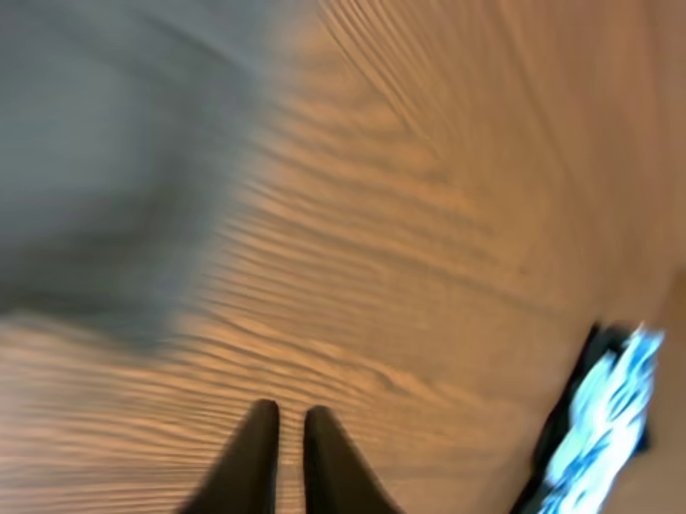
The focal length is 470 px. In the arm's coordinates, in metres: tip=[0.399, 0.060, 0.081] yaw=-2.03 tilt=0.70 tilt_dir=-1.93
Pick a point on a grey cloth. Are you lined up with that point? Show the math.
Grey cloth: at (43, 116)
Going straight down, the gripper lands at: (120, 275)
Gap right in the picture ≈ -0.015 m
Gap up in the picture ≈ 0.054 m
Picture right, in the arm's axes = (cos(yaw), sin(yaw)) = (cos(-2.03), sin(-2.03)) = (-0.443, -0.896)
Picture up, in the arm's axes = (-sin(yaw), cos(yaw)) = (0.896, -0.443)
Move = gap right × picture right + gap up × picture up = -0.015 × (-0.443, -0.896) + 0.054 × (0.896, -0.443) = (0.055, -0.010) m
Target = tip + move = (0.399, 0.060) + (0.055, -0.010) = (0.454, 0.050) m
Distance to move = √(0.055² + (-0.010)²) = 0.056 m
Lined up (within 0.02 m)? 0.056 ≥ 0.02, so no
